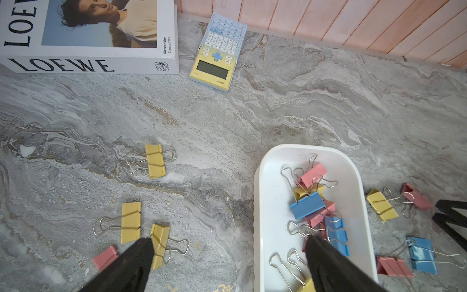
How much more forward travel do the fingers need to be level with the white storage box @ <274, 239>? 11 centimeters
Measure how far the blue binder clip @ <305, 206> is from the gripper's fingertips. 21 centimeters
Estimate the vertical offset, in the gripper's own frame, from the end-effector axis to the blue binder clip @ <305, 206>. Down 11 centimeters
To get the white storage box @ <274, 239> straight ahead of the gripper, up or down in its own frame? Down
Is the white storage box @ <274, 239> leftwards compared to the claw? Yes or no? No
